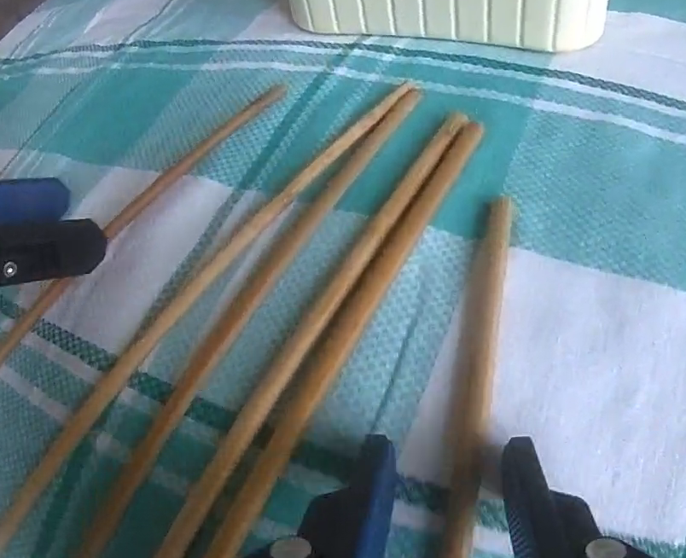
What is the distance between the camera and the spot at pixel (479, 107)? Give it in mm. Around 191 mm
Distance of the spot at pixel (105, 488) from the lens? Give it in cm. Around 13.5 cm
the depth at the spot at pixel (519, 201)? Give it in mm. Around 162 mm
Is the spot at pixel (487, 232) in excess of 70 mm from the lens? Yes
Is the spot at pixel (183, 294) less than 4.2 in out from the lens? No
